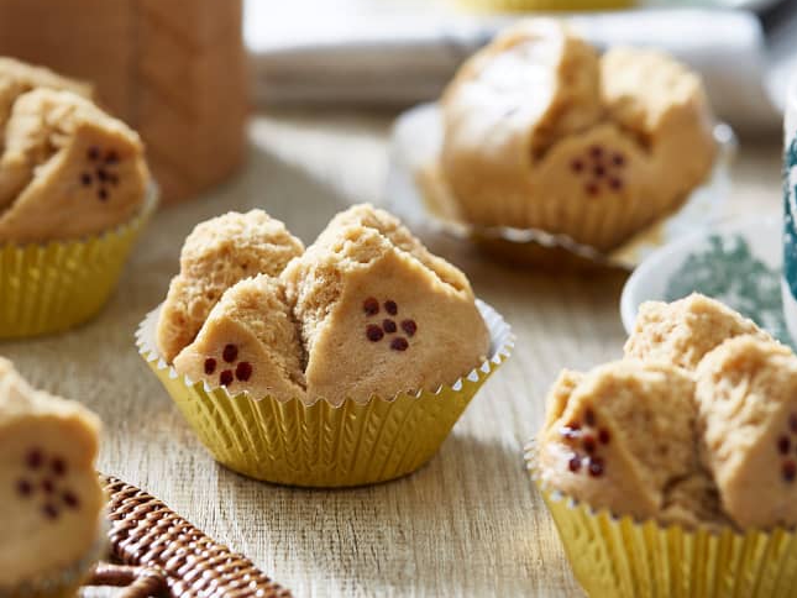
- Which would the camera see as farther away: the white cloth napkin or the yellow paper cupcake liner located at [323, 423]?
- The farther one is the white cloth napkin.
